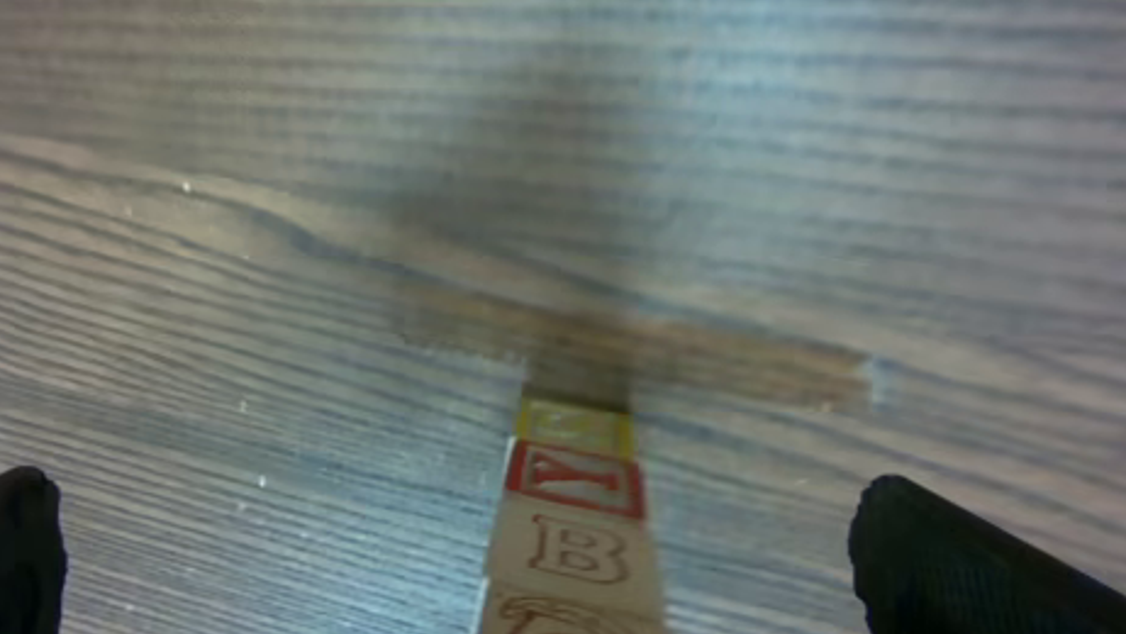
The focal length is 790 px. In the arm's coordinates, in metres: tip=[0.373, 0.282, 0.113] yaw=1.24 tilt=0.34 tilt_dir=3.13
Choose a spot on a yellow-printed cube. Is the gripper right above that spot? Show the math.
Yellow-printed cube: pixel (556, 423)
Going straight down, the gripper lands at: (526, 305)
Error right in the image ≈ 0.009 m
Error up in the image ≈ -0.026 m
Image right, in the arm's axes = (cos(yaw), sin(yaw)) = (cos(1.24), sin(1.24)) = (0.325, 0.946)
Image up, in the arm's axes = (-sin(yaw), cos(yaw)) = (-0.946, 0.325)
Move = error right * image right + error up * image up = 0.009 * (0.325, 0.946) + (-0.026) * (-0.946, 0.325) = (0.028, 0.000) m
Goal = tip + move = (0.373, 0.282) + (0.028, 0.000) = (0.401, 0.282) m
Distance to move = sqrt(0.028^2 + 0.000^2) = 0.028 m
Lined up (within 0.02 m)? 0.028 >= 0.02, so no
